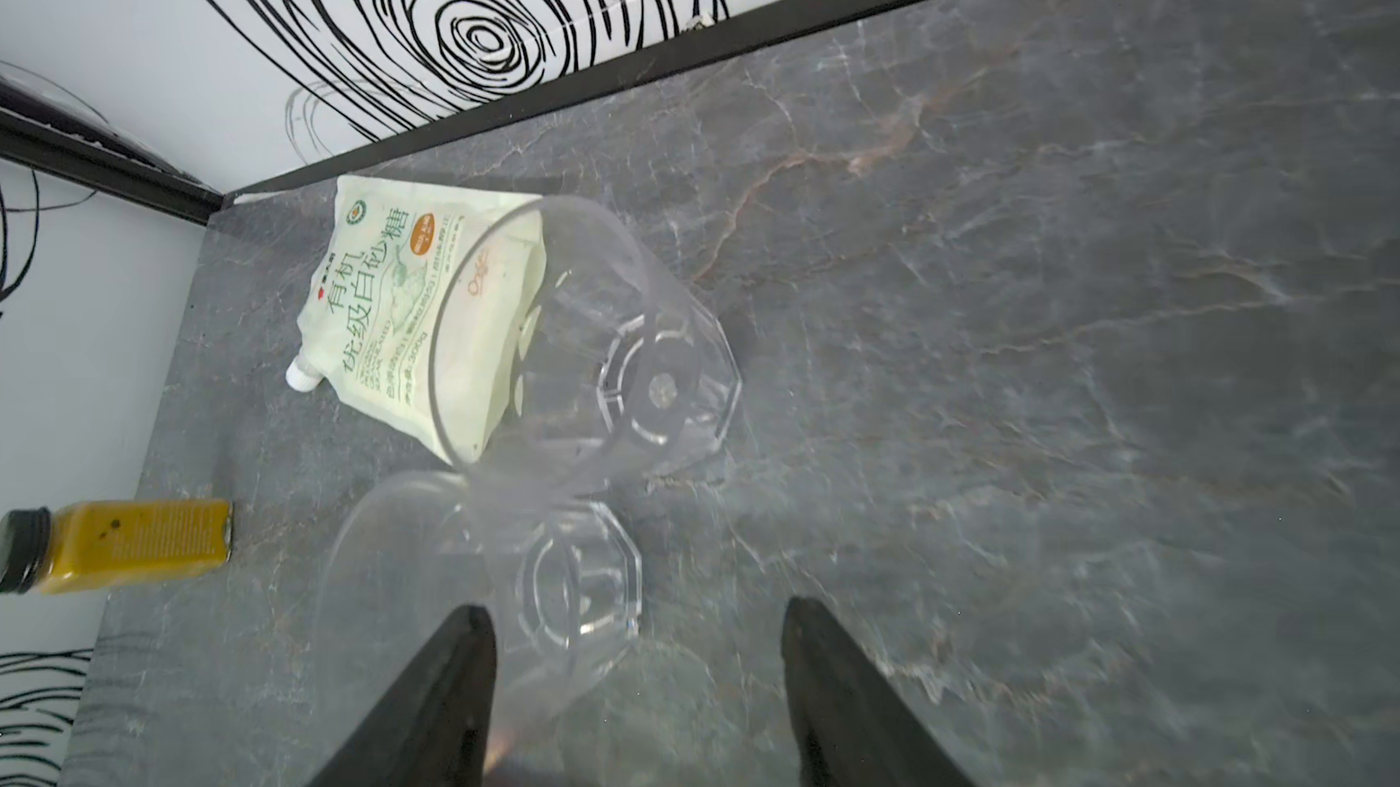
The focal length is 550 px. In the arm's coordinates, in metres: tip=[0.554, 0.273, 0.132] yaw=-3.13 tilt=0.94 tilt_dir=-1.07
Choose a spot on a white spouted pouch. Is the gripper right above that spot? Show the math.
White spouted pouch: at (406, 230)
Going straight down, the gripper lands at: (811, 568)
Gap right in the picture ≈ -0.228 m
Gap up in the picture ≈ 0.177 m
Picture right, in the arm's axes = (cos(yaw), sin(yaw)) = (cos(-3.13), sin(-3.13)) = (-1.000, -0.012)
Picture up, in the arm's axes = (-sin(yaw), cos(yaw)) = (0.012, -1.000)
Move = gap right × picture right + gap up × picture up = -0.228 × (-1.000, -0.012) + 0.177 × (0.012, -1.000) = (0.230, -0.174) m
New position = tip + move = (0.554, 0.273) + (0.230, -0.174) = (0.784, 0.099) m
Distance to move = √(0.230² + (-0.174)²) = 0.288 m
Lined up (within 0.02 m)? 0.288 ≥ 0.02, so no
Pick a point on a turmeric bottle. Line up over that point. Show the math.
Turmeric bottle: at (92, 544)
Going straight down, the gripper lands at: (811, 568)
Gap right in the picture ≈ -0.394 m
Gap up in the picture ≈ 0.004 m
Picture right, in the arm's axes = (cos(yaw), sin(yaw)) = (cos(-3.13), sin(-3.13)) = (-1.000, -0.012)
Picture up, in the arm's axes = (-sin(yaw), cos(yaw)) = (0.012, -1.000)
Move = gap right × picture right + gap up × picture up = -0.394 × (-1.000, -0.012) + 0.004 × (0.012, -1.000) = (0.394, 0.001) m
New position = tip + move = (0.554, 0.273) + (0.394, 0.001) = (0.948, 0.274) m
Distance to move = √(0.394² + 0.001²) = 0.394 m
Lined up before moving (within 0.02 m)? 0.394 ≥ 0.02, so no
